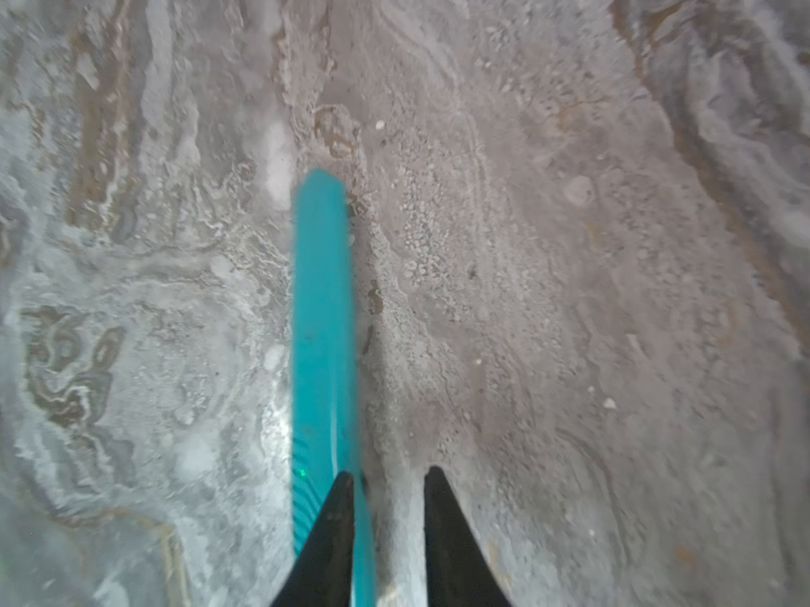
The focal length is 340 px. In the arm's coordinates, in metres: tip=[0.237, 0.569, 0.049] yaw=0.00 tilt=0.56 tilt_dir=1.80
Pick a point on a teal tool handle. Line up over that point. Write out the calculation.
Teal tool handle: at (323, 324)
Going straight down, the gripper lands at: (391, 446)
Gap right in the picture ~ -0.022 m
Gap up in the picture ~ 0.043 m
Picture right, in the arm's axes = (cos(yaw), sin(yaw)) = (cos(0.00), sin(0.00)) = (1.000, 0.000)
Picture up, in the arm's axes = (-sin(yaw), cos(yaw)) = (0.000, 1.000)
Move = gap right * picture right + gap up * picture up = -0.022 * (1.000, 0.000) + 0.043 * (0.000, 1.000) = (-0.022, 0.043) m
New position = tip + move = (0.237, 0.569) + (-0.022, 0.043) = (0.215, 0.612) m
Distance to move = sqrt((-0.022)**2 + 0.043**2) = 0.048 m
Lined up already (within 0.02 m)? 0.048 >= 0.02, so no
